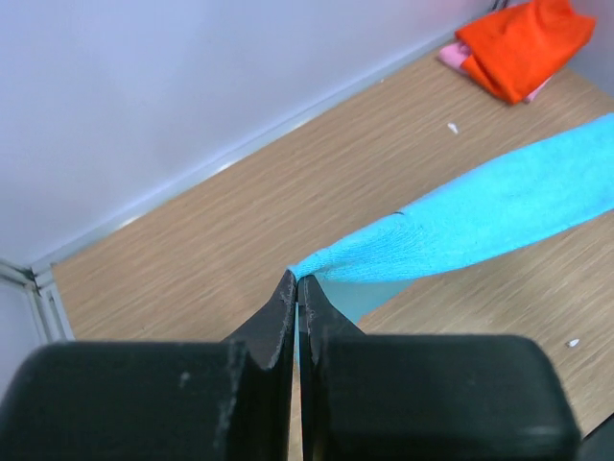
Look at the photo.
From this vantage point, how far off is the point at (454, 310)? Use a full sentence. The point at (454, 310) lies at roughly 0.604 meters from the camera.
From this vantage point, how far off is the point at (403, 52)? Use a full sentence. The point at (403, 52) lies at roughly 0.853 meters from the camera.
From this vantage point, how far off is the point at (404, 60)? Use a full sentence. The point at (404, 60) lies at roughly 0.858 meters from the camera.
From this vantage point, how far off is the point at (308, 109)? Use a full sentence. The point at (308, 109) lies at roughly 0.803 meters from the camera.
From this vantage point, how far off is the point at (154, 130)? Use a full sentence. The point at (154, 130) lies at roughly 0.639 meters from the camera.
